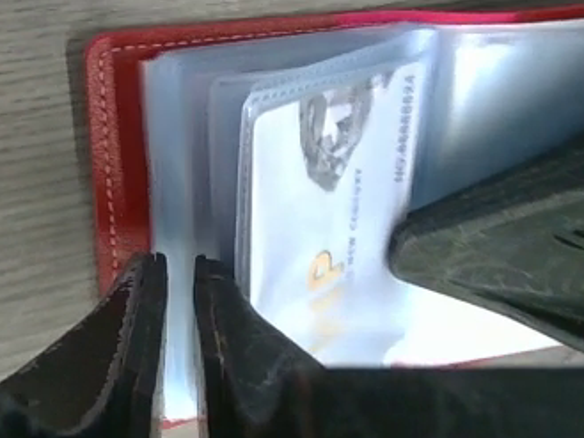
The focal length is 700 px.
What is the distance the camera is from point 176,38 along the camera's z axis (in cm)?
14.6

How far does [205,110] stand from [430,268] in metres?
0.064

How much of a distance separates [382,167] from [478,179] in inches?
1.08

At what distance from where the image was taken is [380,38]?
0.512ft

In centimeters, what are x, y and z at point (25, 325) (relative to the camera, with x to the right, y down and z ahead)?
(-6.2, 2.5, 15.7)

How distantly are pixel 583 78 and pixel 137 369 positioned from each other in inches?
5.06

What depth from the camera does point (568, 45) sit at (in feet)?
0.548

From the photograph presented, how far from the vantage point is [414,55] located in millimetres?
157

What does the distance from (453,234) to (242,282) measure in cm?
4.8

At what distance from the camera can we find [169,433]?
188 mm

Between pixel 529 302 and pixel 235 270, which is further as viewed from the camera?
pixel 529 302

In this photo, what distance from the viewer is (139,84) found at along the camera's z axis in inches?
5.74

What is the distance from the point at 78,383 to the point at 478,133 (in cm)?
11.9

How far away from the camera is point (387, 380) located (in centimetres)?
3.7

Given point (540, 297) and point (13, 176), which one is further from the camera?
point (540, 297)

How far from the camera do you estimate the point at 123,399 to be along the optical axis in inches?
3.04

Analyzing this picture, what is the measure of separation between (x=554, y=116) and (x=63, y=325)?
12.6cm

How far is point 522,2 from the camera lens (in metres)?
0.185

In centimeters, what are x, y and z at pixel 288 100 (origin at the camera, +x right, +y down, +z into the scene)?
(-0.1, -2.3, 13.7)

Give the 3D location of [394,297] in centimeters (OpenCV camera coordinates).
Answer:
(2.5, 1.9, 17.7)
